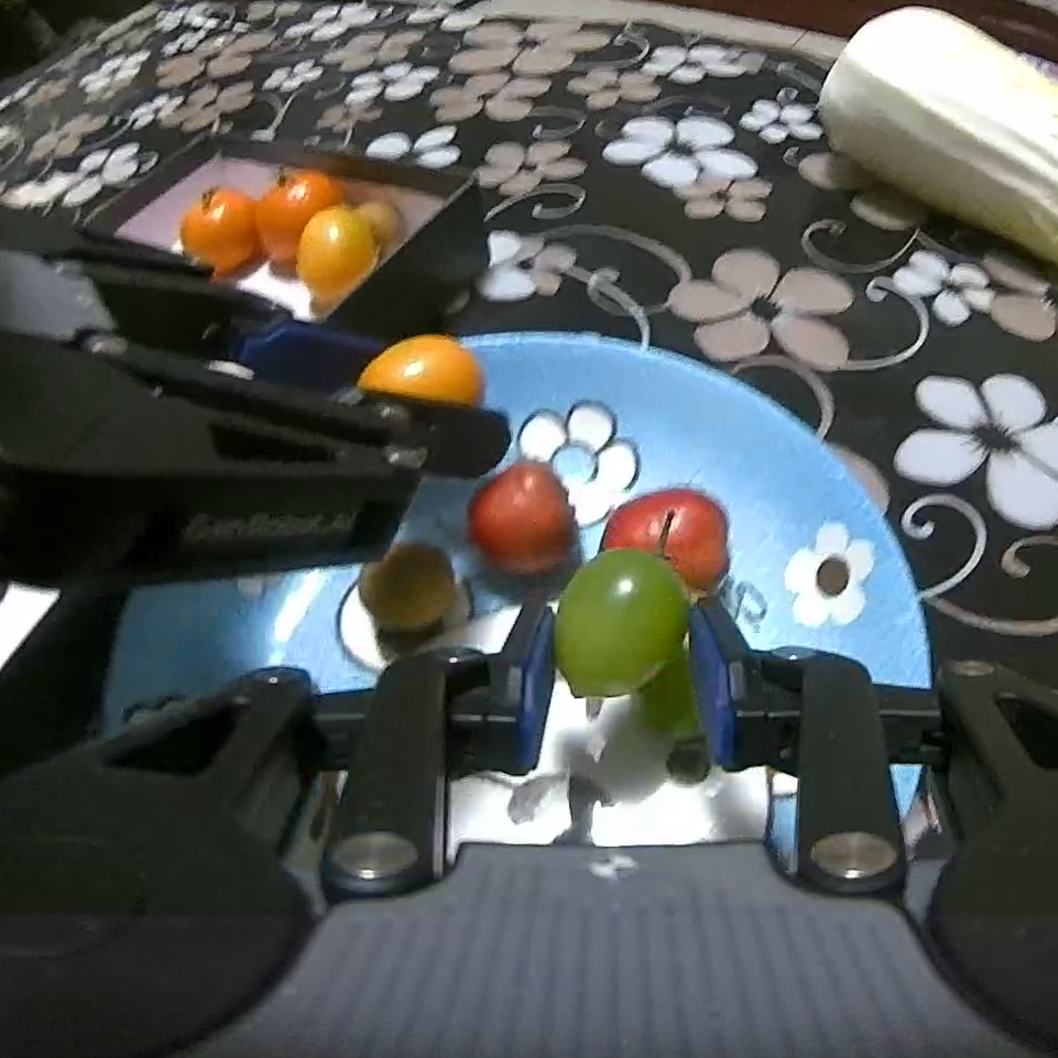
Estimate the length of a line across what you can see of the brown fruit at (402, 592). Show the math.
Physical size ≈ 2.6 cm
Endpoints: (370, 614), (450, 562)
Apparent size = √((450 − 370)² + (614 − 562)²) = 95 px
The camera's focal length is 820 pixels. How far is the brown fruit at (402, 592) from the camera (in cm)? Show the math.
Depth = focal length × physical size / apparent size = 820 × 2.6 / 95 = 22.4 cm
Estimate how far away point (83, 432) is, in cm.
9.5
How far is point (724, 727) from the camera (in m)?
0.099
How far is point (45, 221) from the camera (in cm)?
16.3
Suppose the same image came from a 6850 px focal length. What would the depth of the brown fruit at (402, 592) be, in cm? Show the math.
Depth = focal length × physical size / apparent size = 6850 × 2.6 / 95 = 187.5 cm
